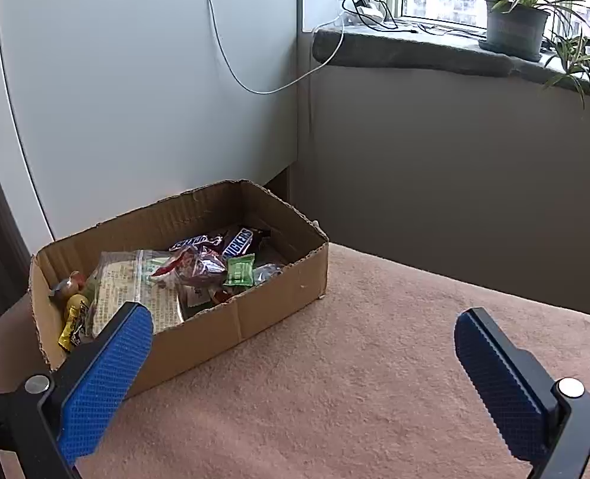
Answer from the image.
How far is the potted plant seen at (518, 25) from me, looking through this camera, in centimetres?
That's 53.4 cm.
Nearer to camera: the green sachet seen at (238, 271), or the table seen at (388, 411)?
The table sits closer.
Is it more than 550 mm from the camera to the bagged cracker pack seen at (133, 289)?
No.
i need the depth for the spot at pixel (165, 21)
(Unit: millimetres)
Depth: 416 mm.
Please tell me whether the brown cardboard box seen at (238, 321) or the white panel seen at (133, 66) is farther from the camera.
I think the white panel.
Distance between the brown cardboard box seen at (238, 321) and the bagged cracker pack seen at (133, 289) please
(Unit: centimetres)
It's about 9.8 cm.
